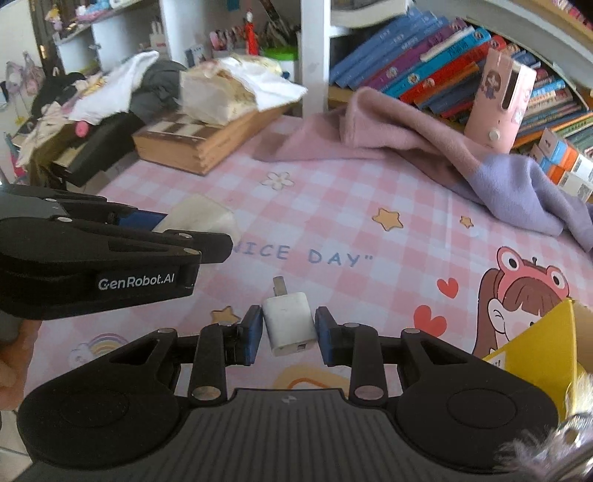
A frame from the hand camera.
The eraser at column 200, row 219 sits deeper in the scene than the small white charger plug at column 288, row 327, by 3.6 cm.
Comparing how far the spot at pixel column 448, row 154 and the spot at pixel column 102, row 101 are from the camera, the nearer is the spot at pixel column 448, row 154.
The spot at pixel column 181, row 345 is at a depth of 8.4 cm.
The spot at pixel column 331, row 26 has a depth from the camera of 33.4 cm.
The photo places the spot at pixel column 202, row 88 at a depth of 30.0 cm.
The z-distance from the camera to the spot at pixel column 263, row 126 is 42.3 cm.
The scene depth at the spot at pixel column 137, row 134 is 35.4 cm.
